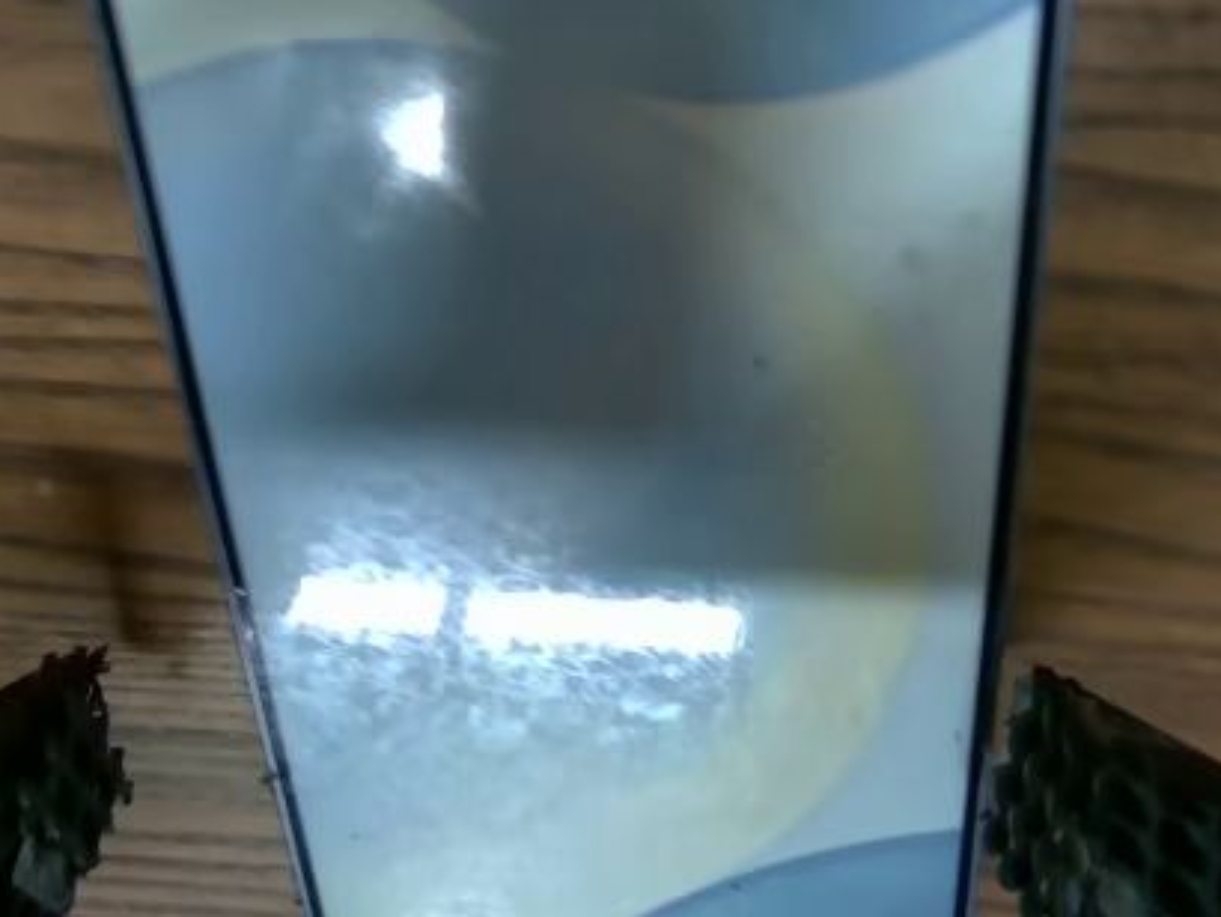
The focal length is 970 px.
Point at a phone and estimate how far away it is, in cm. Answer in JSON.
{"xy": [585, 111], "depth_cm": 8.0}
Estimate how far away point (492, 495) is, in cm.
9.3
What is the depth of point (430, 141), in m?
0.081
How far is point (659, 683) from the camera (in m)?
0.100
